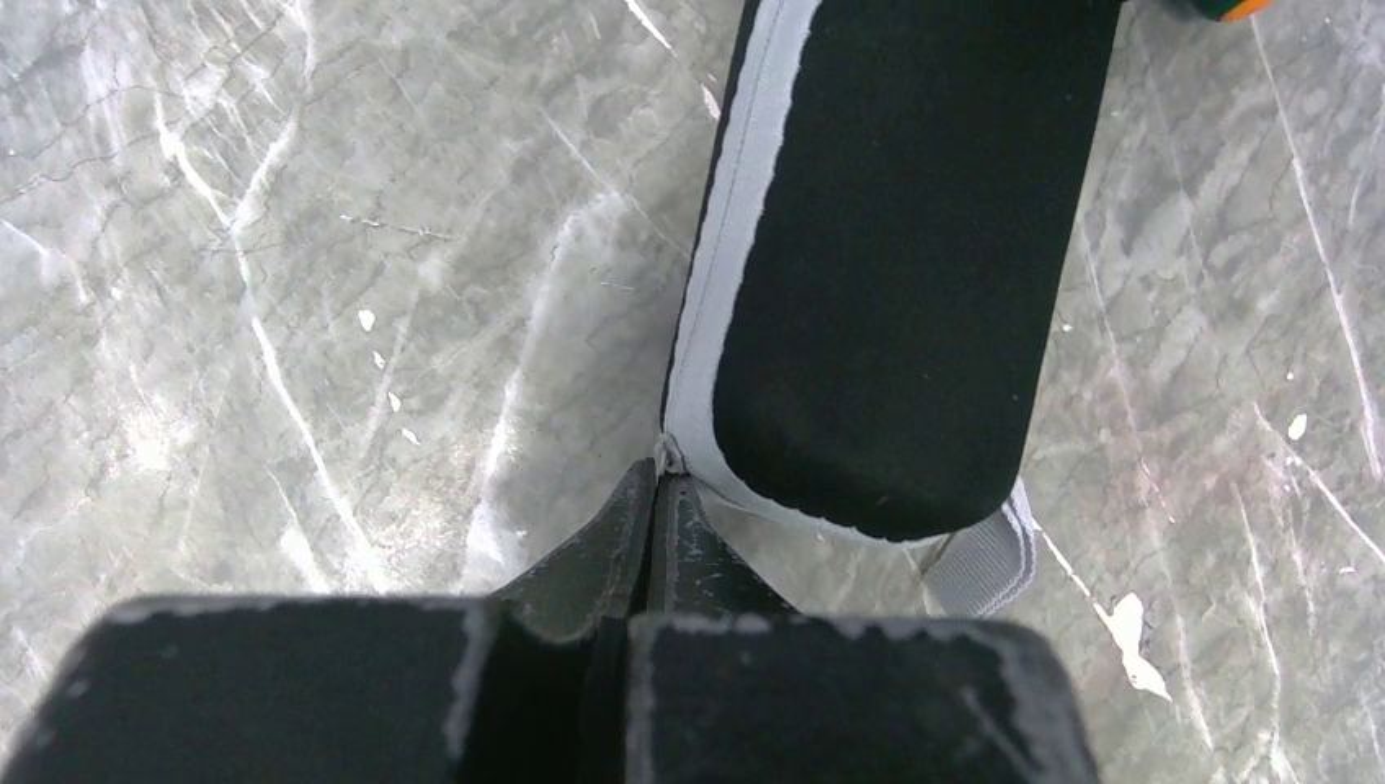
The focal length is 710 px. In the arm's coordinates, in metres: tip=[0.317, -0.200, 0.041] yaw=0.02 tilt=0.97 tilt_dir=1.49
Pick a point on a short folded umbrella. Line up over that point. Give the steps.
Short folded umbrella: pixel (899, 278)
Going straight down, the gripper lands at: (649, 473)
Error right in the picture ≈ 0.042 m
Error up in the picture ≈ 0.039 m
Picture right, in the arm's axes = (cos(yaw), sin(yaw)) = (cos(0.02), sin(0.02)) = (1.000, 0.020)
Picture up, in the arm's axes = (-sin(yaw), cos(yaw)) = (-0.020, 1.000)
Move = error right * picture right + error up * picture up = 0.042 * (1.000, 0.020) + 0.039 * (-0.020, 1.000) = (0.041, 0.040) m
Goal = tip + move = (0.317, -0.200) + (0.041, 0.040) = (0.358, -0.160) m
Distance to move = sqrt(0.041^2 + 0.040^2) = 0.057 m
Lined up before moving (within 0.02 m)? 0.057 >= 0.02, so no
